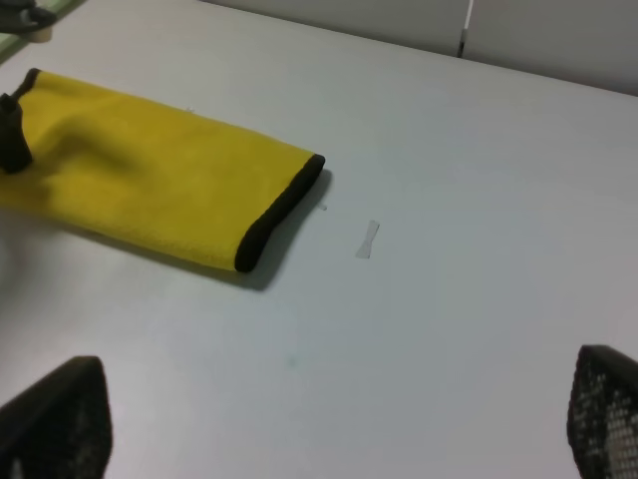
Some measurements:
Does the point at (138, 360) or the point at (627, 373) sit farther from the camera? -> point at (138, 360)
Estimate the true distance between the point at (165, 436) and the point at (627, 373). [centimetres] Leave out the unit. -> 32.2
How much farther than the point at (233, 299) is the point at (581, 118) from the camera? [centimetres] Leave out the unit. -> 14.4
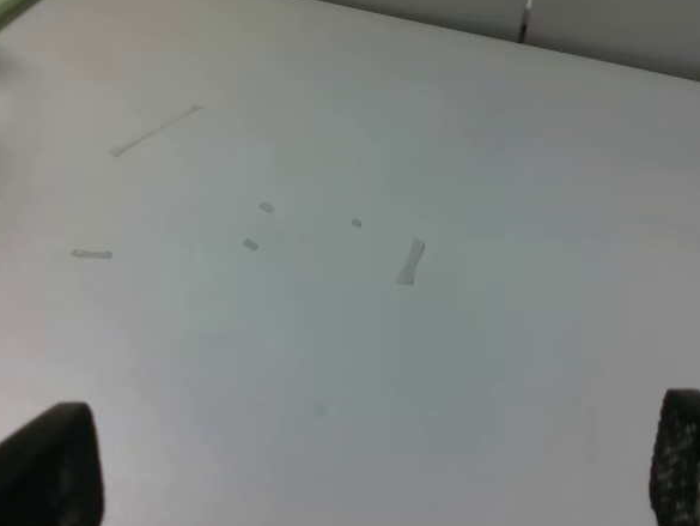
Does the point at (434, 452) or the point at (223, 239) sit farther from the camera? -> point at (223, 239)
Estimate the true distance between the point at (434, 452) and the point at (280, 200). [centimetres] Leave out the unit. -> 21.7
How much farther than the point at (401, 386) is the point at (89, 80) from the camera? [centimetres] Leave out the unit. -> 19.4
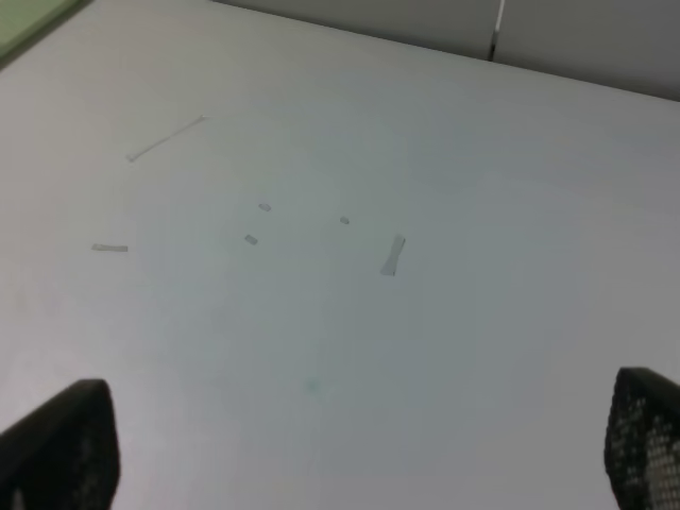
Does the point at (199, 221) or the point at (652, 118) sit farther from the camera? -> point at (652, 118)
Estimate the true distance between the point at (463, 366) and the point at (271, 308). [centimetres] Leave out the unit. -> 13.6
